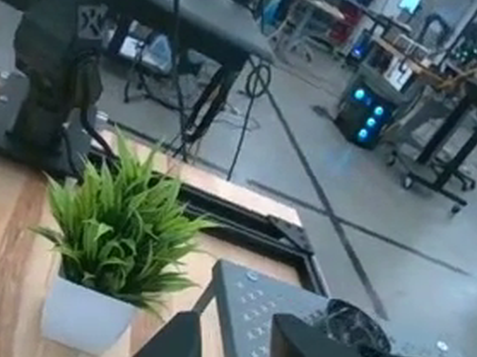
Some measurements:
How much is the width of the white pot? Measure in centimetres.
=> 6.3
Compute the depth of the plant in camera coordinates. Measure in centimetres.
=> 38.5
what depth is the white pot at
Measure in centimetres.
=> 42.3
